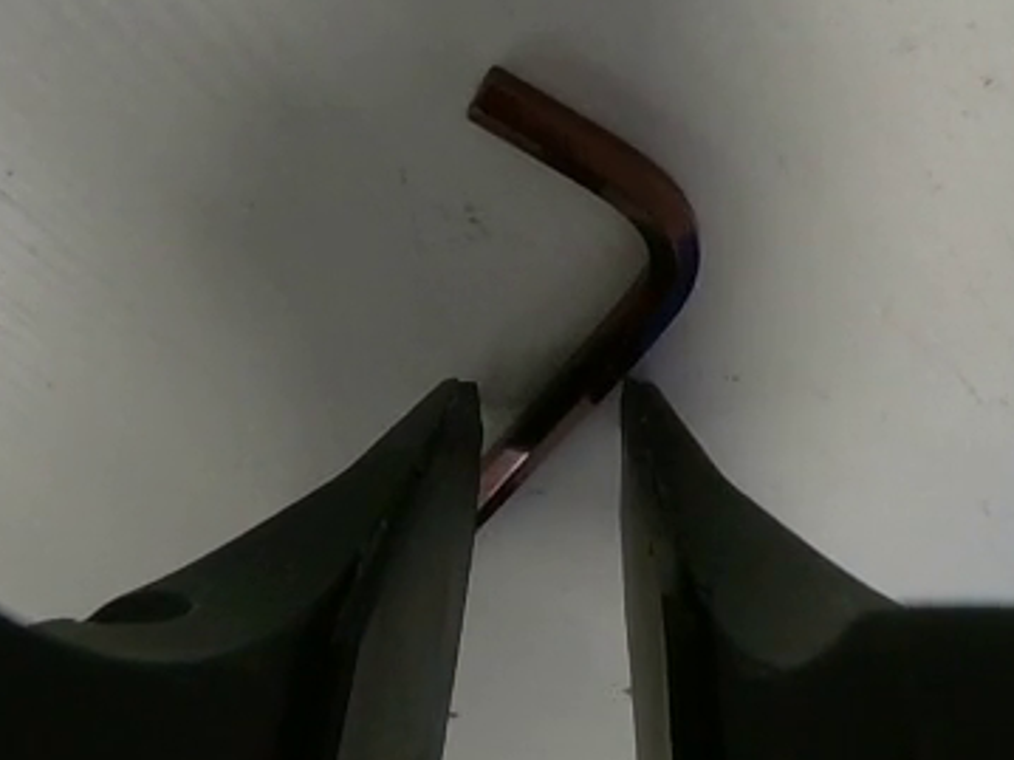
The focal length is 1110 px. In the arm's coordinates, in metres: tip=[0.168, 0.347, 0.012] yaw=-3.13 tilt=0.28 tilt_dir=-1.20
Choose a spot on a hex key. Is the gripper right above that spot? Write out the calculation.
Hex key: at (515, 111)
Spot straight below the gripper: (547, 408)
Error right in the picture ≈ -0.002 m
Error up in the picture ≈ 0.046 m
Picture right, in the arm's axes = (cos(yaw), sin(yaw)) = (cos(-3.13), sin(-3.13)) = (-1.000, -0.012)
Picture up, in the arm's axes = (-sin(yaw), cos(yaw)) = (0.012, -1.000)
Move = error right × picture right + error up × picture up = -0.002 × (-1.000, -0.012) + 0.046 × (0.012, -1.000) = (0.003, -0.046) m
Target = tip + move = (0.168, 0.347) + (0.003, -0.046) = (0.171, 0.301) m
Distance to move = √(0.003² + (-0.046)²) = 0.046 m
Lined up (within 0.02 m)? 0.046 ≥ 0.02, so no
